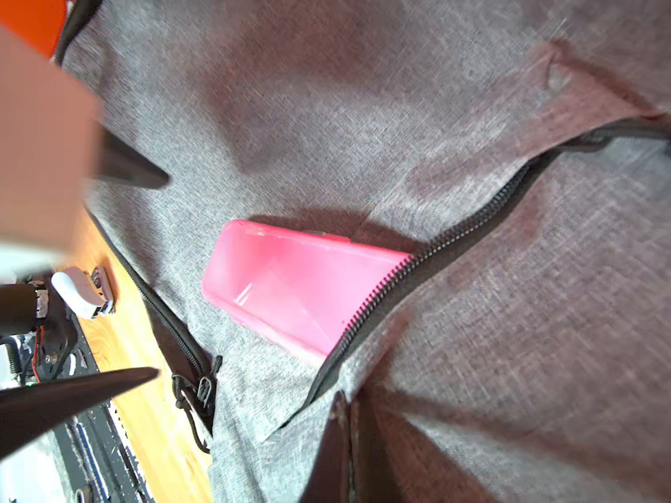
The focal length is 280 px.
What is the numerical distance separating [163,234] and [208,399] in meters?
0.114

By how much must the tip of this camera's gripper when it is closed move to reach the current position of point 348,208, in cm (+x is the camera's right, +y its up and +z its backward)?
(0.1, 6.5, -2.5)

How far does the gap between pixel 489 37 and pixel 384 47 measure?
39mm

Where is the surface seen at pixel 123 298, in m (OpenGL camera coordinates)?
(-0.233, -0.048, -0.327)

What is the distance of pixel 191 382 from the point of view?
0.223m

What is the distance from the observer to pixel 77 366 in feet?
1.212

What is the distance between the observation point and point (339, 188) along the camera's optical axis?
122 millimetres

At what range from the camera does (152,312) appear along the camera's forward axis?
0.791 ft

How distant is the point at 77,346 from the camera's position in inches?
14.72

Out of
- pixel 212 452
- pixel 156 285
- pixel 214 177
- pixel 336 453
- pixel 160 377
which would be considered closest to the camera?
pixel 336 453

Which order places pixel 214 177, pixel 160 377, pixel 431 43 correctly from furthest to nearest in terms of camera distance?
pixel 160 377 > pixel 214 177 > pixel 431 43

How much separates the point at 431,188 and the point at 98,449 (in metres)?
0.433

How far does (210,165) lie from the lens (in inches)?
6.49

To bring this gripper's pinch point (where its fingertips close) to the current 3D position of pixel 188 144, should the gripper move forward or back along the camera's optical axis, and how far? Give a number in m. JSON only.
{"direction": "forward", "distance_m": 0.077}

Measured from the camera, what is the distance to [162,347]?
238 mm

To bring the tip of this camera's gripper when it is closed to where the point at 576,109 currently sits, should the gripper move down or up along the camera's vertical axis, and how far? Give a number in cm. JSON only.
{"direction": "up", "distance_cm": 8.7}

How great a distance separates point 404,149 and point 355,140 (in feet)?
0.072

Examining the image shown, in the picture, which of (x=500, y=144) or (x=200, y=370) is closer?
(x=500, y=144)

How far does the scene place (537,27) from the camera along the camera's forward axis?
89 mm

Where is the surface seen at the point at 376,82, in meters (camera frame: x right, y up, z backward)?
(0.017, 0.066, -0.114)

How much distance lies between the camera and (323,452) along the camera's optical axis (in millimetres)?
68

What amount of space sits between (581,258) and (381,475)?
0.251 feet

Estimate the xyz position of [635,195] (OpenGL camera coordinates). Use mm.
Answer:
(84, 15, -73)

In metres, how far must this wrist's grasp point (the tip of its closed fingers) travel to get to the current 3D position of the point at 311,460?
0.063

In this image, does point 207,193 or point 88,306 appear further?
point 88,306

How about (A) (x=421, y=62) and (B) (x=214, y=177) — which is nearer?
(A) (x=421, y=62)

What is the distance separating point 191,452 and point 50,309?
31.0cm
